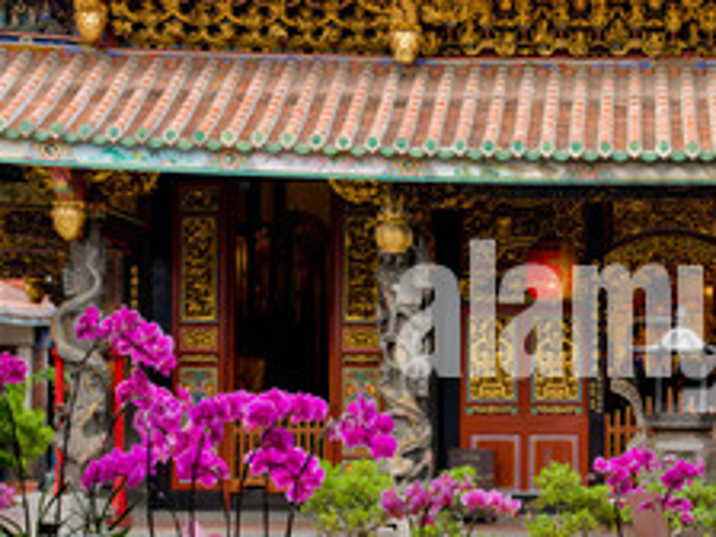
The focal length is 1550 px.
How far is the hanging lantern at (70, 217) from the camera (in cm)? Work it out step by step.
Opposite edges: (68, 197), (68, 242)
Physical size ~ 33.3 cm
Apparent size = 242 - 197 = 45 px
Distance = focal length * physical size / apparent size = 1550 * 33.3 / 45 = 1147.0 cm
